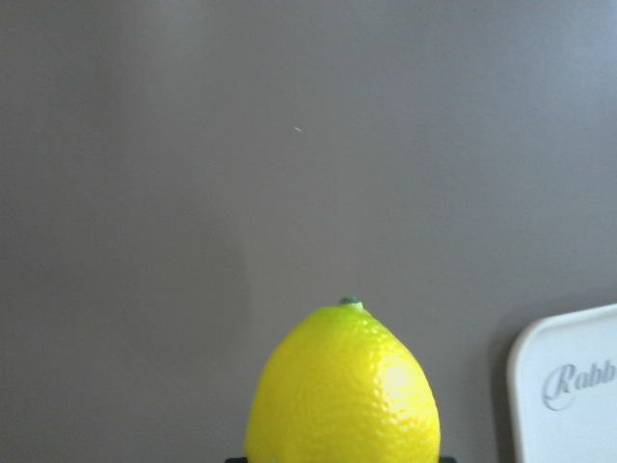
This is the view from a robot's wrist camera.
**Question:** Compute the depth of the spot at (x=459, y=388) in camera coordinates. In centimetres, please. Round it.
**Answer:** 27 cm

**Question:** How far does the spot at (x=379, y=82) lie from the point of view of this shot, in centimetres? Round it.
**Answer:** 28 cm

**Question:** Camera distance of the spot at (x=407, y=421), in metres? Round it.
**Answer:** 0.12 m

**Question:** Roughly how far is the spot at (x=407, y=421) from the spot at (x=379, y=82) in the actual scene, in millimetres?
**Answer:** 212 mm

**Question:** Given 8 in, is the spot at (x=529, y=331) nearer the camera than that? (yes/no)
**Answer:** no

